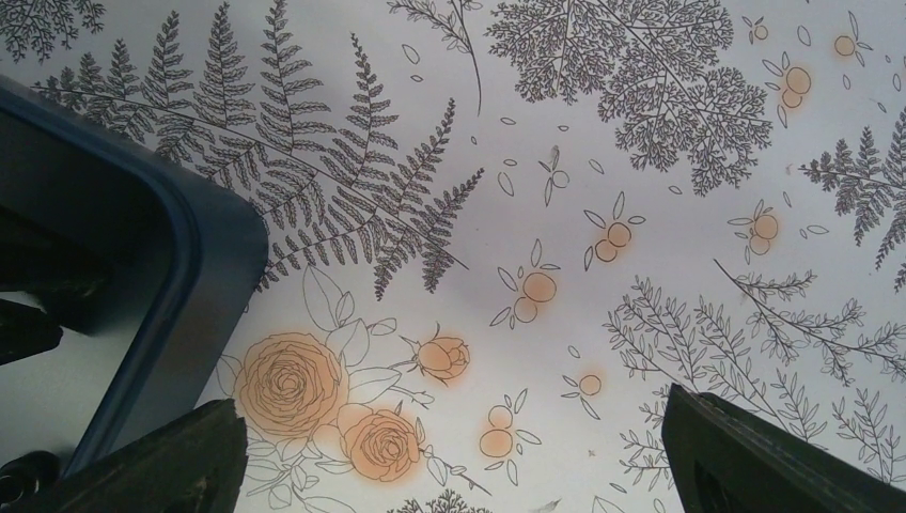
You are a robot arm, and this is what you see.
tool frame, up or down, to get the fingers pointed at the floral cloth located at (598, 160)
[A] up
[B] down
A
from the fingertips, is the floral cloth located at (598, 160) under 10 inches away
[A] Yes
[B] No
A
